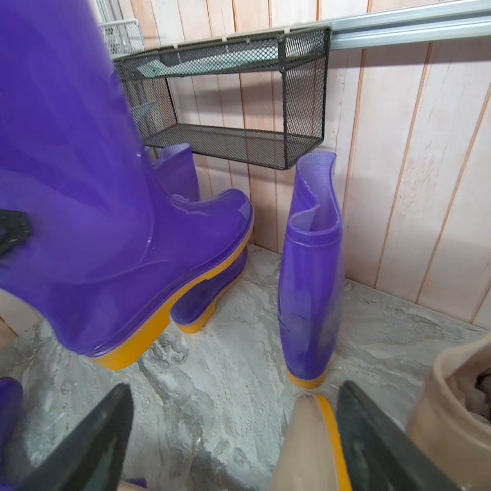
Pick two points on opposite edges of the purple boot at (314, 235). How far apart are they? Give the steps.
Real span ≈ 29.2 cm
Edges: (305, 387), (319, 153)
Span in the image = √((319 − 305)² + (387 − 153)²) = 234 px
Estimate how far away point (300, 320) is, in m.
0.304
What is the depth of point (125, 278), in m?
0.234
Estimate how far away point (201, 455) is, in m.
0.350
